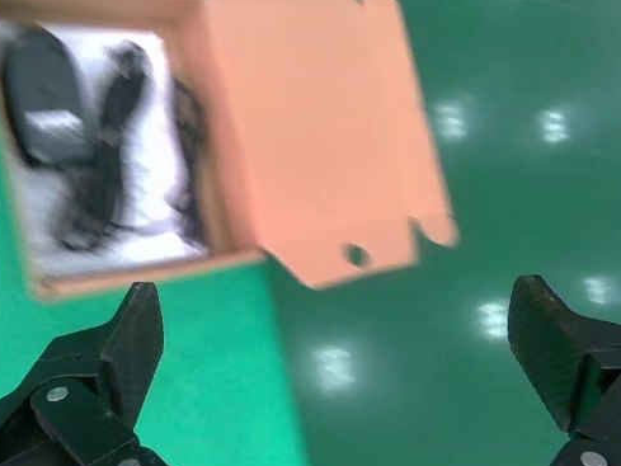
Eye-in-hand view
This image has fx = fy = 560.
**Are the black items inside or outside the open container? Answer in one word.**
Inside

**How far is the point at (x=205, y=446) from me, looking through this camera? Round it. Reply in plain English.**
The depth is 18 inches.

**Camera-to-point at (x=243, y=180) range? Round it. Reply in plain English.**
I'd say 19 inches.

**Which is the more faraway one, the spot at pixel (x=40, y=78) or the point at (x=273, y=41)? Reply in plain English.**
The point at (x=273, y=41) lies farther out.

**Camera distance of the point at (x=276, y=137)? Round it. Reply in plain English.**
About 20 inches.

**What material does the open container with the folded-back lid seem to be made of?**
Cardboard

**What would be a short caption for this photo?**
Open box of black items on green

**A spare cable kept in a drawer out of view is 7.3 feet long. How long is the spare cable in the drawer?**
7.3 feet

